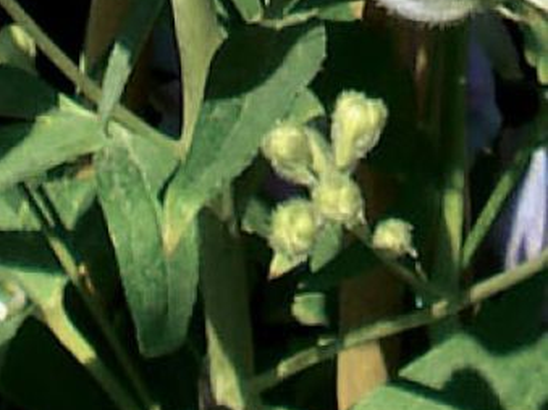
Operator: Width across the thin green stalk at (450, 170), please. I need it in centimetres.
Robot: 0.4cm
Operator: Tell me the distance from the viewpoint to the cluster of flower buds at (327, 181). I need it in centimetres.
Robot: 52.2cm
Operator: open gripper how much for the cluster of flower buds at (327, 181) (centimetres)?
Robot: 2.6cm
